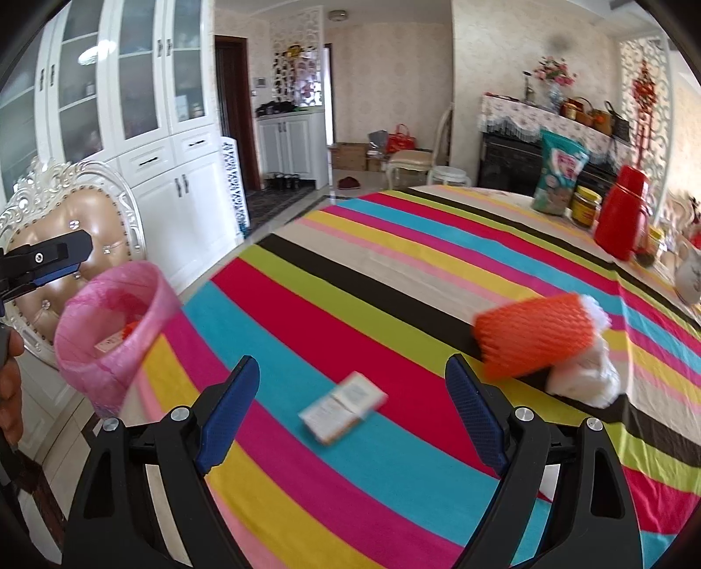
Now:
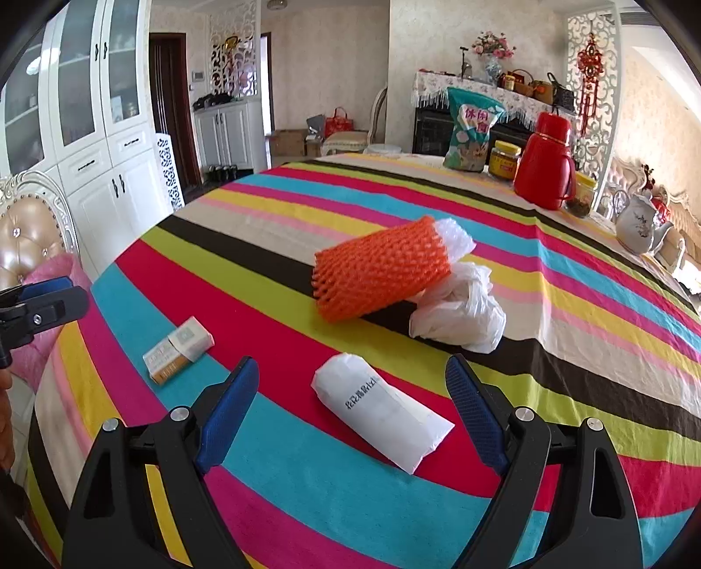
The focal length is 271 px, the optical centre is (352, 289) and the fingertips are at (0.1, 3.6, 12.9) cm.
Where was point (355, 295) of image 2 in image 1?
[520, 360]
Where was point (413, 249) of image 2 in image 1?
[571, 325]
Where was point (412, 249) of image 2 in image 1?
[570, 325]
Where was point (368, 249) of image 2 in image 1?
[531, 319]
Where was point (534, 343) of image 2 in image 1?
[625, 397]
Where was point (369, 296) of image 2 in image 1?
[531, 361]
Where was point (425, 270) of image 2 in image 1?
[577, 343]
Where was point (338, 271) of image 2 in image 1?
[507, 337]
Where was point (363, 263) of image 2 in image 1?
[529, 333]
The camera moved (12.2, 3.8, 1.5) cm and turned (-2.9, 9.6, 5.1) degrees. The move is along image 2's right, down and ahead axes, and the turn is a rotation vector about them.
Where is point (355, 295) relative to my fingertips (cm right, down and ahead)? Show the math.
Same point in image 1: (520, 360)
Lens distortion: too large to triangulate
Estimated depth ≈ 22.1 cm
Right of the camera = (x - centre x) × depth / focal length = (355 - 352) × 22.1 / 271 = 0.2 cm
Down from the camera = (y - centre y) × depth / focal length = (295 - 289) × 22.1 / 271 = 0.5 cm
From the fingertips = (right, down, depth) - fingertips = (0.2, 0.5, 22.1) - (0.1, 3.6, 12.9) = (0.1, -3.1, 9.2) cm
If I closed now, would that point be between the fingertips? no
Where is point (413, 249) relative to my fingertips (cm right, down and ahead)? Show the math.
Same point in image 1: (571, 325)
Lens distortion: too large to triangulate
Estimated depth ≈ 20.2 cm
Right of the camera ≈ 4.7 cm
Down from the camera ≈ -3.0 cm
From the fingertips = (right, down, depth) - fingertips = (4.7, -3.0, 20.2) - (0.1, 3.6, 12.9) = (4.6, -6.6, 7.3) cm
If I closed now, would that point be between the fingertips? no
